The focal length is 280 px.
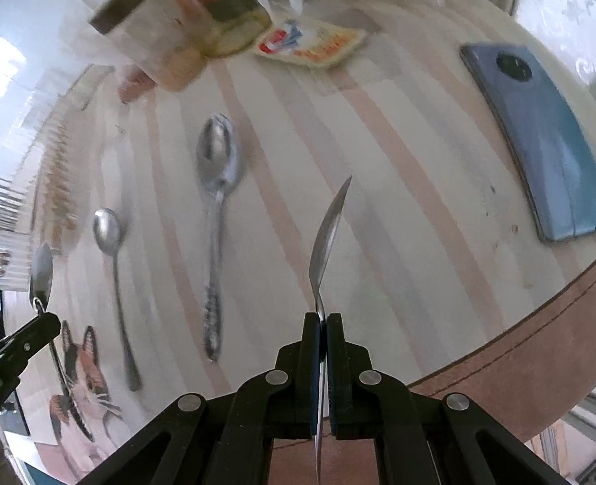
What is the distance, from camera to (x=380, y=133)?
159mm

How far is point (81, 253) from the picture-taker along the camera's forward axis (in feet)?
0.787

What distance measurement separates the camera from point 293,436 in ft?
0.203

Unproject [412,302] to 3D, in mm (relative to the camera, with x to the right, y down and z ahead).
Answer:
(60, 31, 137)

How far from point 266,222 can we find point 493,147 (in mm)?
151

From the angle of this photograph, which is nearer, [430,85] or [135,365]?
[430,85]

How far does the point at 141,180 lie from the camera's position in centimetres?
22.0

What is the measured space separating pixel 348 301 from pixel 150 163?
0.202 meters

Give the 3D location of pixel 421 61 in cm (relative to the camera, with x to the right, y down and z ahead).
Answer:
(8.7, -13.4, 16.1)

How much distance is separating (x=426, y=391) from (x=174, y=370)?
167 mm

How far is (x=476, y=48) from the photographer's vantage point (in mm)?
143

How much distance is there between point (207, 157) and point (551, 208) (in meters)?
0.220

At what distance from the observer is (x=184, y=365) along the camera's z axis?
0.173m

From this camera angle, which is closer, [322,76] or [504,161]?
[504,161]

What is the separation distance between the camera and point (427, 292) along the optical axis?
0.135 meters

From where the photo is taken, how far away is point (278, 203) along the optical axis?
17.0cm

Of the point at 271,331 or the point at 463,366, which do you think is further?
the point at 271,331

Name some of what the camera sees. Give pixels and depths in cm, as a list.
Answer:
- plain spoon (111,250): 21.8 cm
- sachet (310,42): 18.3 cm
- blue phone (548,135): 11.7 cm
- patterned-handle spoon (218,194): 18.6 cm
